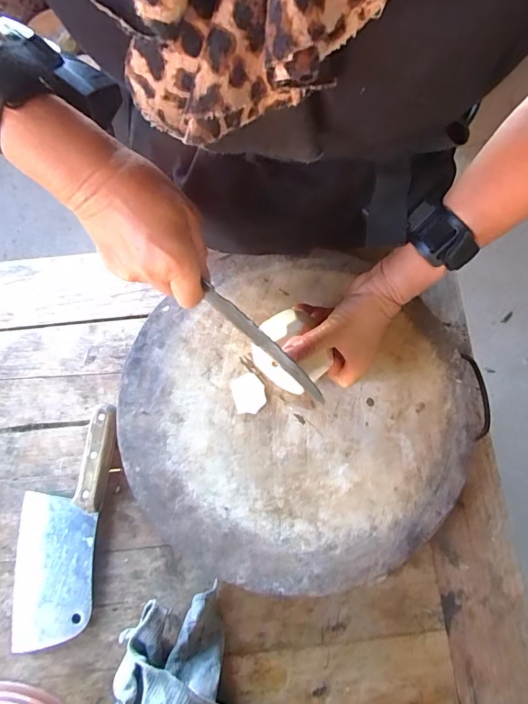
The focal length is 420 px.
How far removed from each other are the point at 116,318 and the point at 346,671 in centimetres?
43.1

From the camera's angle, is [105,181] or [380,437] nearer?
[105,181]

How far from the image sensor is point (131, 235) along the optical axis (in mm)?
260

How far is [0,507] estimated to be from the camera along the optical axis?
42.7 centimetres

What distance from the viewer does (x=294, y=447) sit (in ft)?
1.34

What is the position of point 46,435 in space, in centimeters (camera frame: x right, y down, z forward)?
(-23.1, 8.8, 44.2)

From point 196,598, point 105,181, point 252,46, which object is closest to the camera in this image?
point 252,46

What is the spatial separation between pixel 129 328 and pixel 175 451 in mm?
159

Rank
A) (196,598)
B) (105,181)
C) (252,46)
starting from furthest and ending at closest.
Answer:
(196,598) → (105,181) → (252,46)

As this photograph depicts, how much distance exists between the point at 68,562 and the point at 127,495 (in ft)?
0.26

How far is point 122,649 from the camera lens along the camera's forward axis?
0.40m

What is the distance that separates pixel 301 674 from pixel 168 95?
47.8 centimetres

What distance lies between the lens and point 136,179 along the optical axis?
254mm

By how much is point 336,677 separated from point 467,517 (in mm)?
202

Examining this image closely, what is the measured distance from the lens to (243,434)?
408 mm

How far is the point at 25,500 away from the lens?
427 mm

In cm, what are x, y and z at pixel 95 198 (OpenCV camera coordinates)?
(-10.4, -9.4, 25.5)

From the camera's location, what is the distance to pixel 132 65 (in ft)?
0.56

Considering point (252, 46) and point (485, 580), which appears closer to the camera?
point (252, 46)

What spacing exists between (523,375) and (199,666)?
1.17 meters

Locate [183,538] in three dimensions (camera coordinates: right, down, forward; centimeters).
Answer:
(-7.5, 17.2, 38.4)

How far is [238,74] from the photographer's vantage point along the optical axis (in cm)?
15.9
